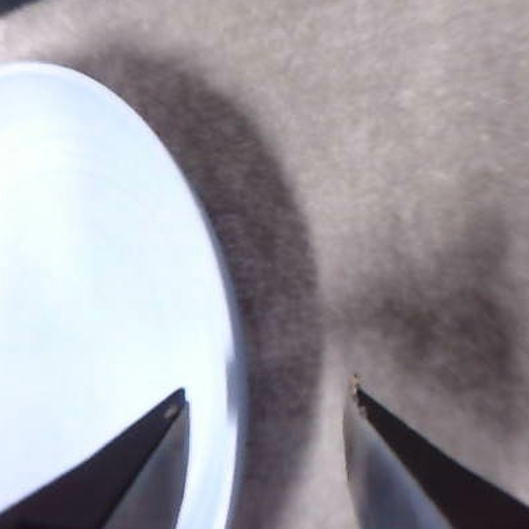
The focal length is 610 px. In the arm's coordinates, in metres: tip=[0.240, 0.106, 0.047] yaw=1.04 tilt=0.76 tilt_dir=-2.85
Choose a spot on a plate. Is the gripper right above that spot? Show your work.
Plate: pixel (42, 288)
Where the gripper would land: (356, 419)
Error right in the picture ≈ -0.116 m
Error up in the picture ≈ 0.038 m
Picture right, in the arm's axes = (cos(yaw), sin(yaw)) = (cos(1.04), sin(1.04)) = (0.506, 0.862)
Picture up, in the arm's axes = (-sin(yaw), cos(yaw)) = (-0.862, 0.506)
Move = error right × picture right + error up × picture up = -0.116 × (0.506, 0.862) + 0.038 × (-0.862, 0.506) = (-0.091, -0.081) m
Target = tip + move = (0.240, 0.106) + (-0.091, -0.081) = (0.149, 0.025) m
Distance to move = √((-0.091)² + (-0.081)²) = 0.122 m
Lined up (within 0.02 m)? 0.122 ≥ 0.02, so no
